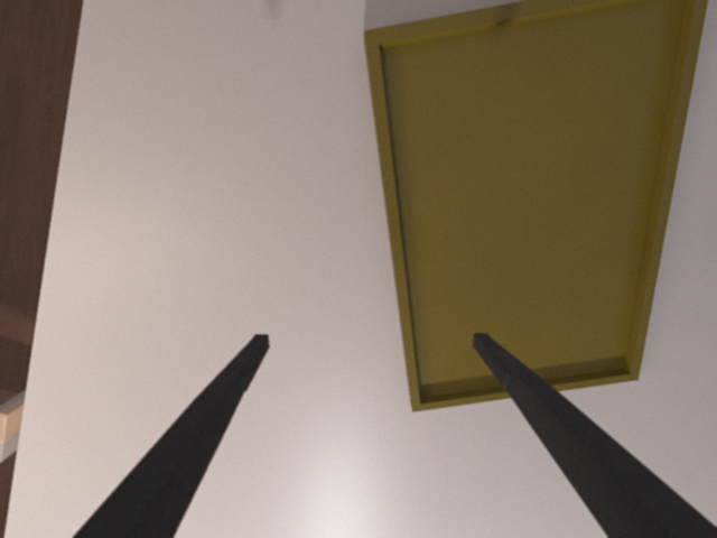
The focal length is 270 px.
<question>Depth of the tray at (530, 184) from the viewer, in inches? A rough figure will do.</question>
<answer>Around 8 in</answer>
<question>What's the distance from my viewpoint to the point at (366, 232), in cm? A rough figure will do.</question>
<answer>Around 21 cm</answer>
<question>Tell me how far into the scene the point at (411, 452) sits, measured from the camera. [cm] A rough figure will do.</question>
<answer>Around 27 cm</answer>
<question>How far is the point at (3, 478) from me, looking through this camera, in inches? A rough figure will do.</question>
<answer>Around 47 in</answer>
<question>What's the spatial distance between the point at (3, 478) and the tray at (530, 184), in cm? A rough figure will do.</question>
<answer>Around 219 cm</answer>
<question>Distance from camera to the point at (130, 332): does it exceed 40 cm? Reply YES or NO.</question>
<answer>NO</answer>
